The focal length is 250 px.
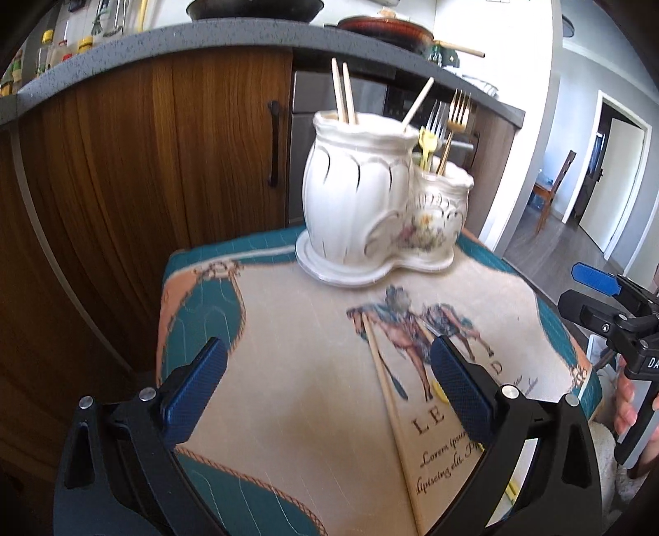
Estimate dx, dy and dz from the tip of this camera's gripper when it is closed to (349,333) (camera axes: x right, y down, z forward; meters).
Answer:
(0.020, 0.018, 0.078)

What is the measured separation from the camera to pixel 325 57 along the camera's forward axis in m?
0.32

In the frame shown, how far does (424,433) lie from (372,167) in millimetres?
191

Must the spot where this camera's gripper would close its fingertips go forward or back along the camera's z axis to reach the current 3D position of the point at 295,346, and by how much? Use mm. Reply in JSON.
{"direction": "forward", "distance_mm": 63}

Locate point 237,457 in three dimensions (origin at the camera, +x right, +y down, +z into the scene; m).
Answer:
(-0.056, 0.118, 0.120)

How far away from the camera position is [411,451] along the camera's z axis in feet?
0.44

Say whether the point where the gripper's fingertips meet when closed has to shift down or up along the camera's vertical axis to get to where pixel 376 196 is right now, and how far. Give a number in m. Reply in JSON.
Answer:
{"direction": "up", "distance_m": 0.087}

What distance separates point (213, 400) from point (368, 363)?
12.0cm

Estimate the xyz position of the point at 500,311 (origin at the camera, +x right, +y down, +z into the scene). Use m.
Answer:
(0.199, 0.046, 0.238)

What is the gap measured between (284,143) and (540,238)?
234.1 cm

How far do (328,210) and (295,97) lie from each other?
0.931ft

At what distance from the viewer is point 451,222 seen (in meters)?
0.21

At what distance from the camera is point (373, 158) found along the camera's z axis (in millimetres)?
159

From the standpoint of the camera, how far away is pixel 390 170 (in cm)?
16.5

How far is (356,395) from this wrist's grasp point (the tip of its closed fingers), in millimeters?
69

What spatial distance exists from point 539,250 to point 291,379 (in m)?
2.15

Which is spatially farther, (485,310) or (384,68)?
(384,68)

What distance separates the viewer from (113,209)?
0.925ft

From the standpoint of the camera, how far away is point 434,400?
6.44 inches

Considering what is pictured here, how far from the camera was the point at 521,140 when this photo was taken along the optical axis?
74.3cm

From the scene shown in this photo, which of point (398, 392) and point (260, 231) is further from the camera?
point (260, 231)

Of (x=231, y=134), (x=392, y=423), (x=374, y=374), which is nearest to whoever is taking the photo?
(x=392, y=423)

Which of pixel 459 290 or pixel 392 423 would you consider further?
pixel 459 290

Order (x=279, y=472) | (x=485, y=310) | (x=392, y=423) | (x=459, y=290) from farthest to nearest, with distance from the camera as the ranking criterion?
1. (x=459, y=290)
2. (x=485, y=310)
3. (x=392, y=423)
4. (x=279, y=472)

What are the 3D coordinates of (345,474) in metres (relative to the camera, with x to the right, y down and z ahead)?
(0.012, 0.127, 0.121)

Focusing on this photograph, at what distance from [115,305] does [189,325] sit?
0.35 m

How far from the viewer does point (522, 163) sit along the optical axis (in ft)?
2.58
